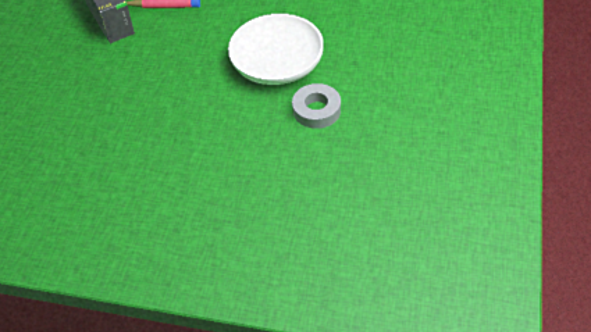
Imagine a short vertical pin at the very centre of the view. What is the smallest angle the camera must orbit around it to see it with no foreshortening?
~52°.
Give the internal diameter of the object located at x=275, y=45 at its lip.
~0.13 m.
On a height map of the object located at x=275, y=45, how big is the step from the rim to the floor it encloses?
~0.03 m.
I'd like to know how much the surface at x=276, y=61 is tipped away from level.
~0°.
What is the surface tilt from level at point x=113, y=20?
~90°.
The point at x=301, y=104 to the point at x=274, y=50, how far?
~0.13 m.
